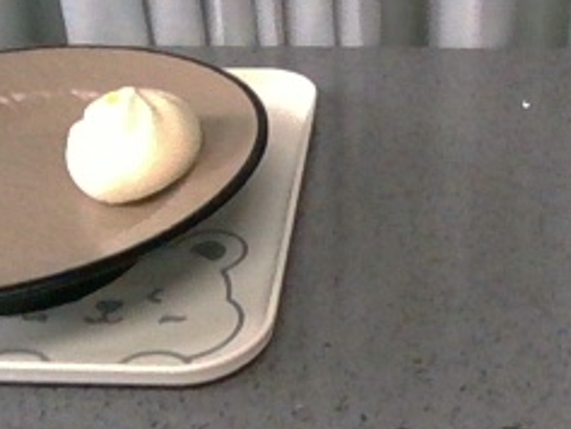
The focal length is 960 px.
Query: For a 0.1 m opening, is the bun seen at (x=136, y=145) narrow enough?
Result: yes
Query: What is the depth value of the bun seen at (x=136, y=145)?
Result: roughly 41 cm
